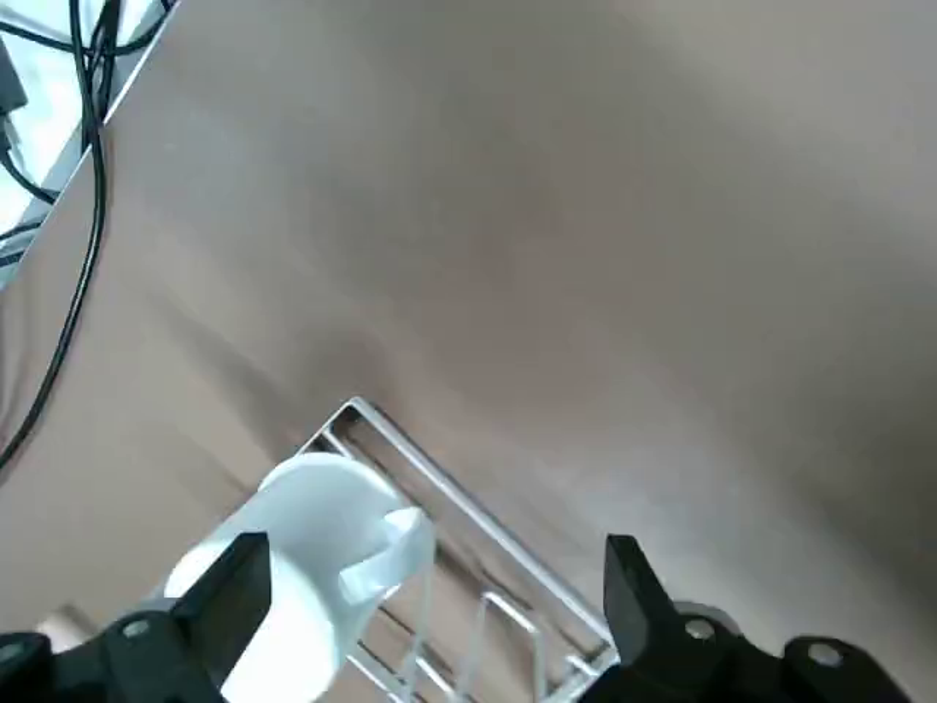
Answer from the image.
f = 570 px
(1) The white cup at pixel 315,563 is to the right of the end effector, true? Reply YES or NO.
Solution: NO
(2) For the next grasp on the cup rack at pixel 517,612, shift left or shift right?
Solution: right
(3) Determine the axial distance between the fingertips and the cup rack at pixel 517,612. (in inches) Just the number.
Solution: 7.3
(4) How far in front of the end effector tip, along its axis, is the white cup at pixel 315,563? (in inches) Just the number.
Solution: 1.2
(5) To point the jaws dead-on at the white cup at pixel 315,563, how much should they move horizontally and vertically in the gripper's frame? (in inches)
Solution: left by 1.7, then down by 0.8
